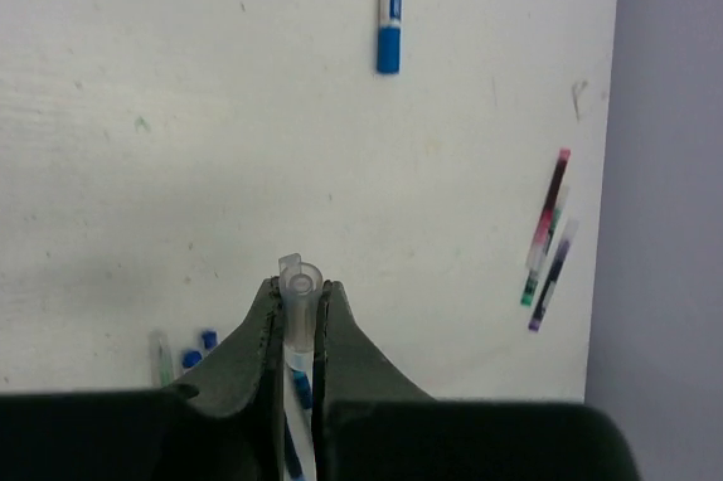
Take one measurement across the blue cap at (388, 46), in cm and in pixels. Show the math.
Actual span: about 3.1 cm
Endpoints: (388, 27), (388, 73)
Span in pixels = 73 - 27 = 46 px
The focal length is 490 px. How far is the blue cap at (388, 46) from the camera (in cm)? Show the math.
Depth = focal length * actual span / span in pixels = 490 * 3.1 / 46 = 33.0 cm
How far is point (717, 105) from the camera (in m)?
0.57
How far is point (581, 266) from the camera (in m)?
0.61
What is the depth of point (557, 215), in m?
0.54
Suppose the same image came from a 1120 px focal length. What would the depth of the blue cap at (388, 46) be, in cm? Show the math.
Depth = focal length * actual span / span in pixels = 1120 * 3.1 / 46 = 75.5 cm
